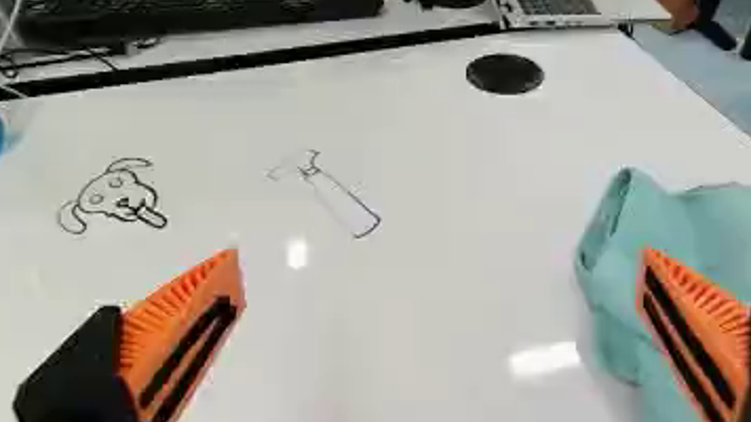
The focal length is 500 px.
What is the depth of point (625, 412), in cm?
29.4
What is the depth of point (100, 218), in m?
0.415
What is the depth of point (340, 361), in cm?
31.5
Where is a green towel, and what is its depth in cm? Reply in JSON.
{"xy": [737, 235], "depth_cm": 34.1}
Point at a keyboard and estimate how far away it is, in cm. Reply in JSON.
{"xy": [81, 15], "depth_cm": 61.9}
